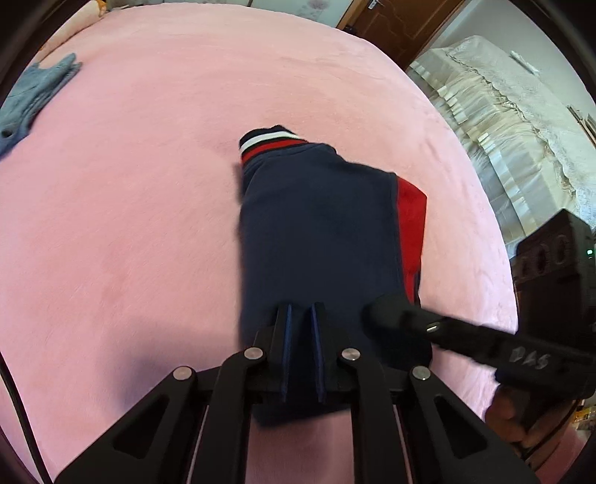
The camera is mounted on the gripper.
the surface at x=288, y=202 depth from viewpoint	16.1 cm.
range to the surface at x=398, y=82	55.1 cm.
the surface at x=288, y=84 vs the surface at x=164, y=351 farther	The surface at x=288, y=84.
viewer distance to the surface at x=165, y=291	13.6 cm.
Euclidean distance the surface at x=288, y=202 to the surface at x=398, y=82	74.3 cm.
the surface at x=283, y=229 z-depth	15.5 cm.
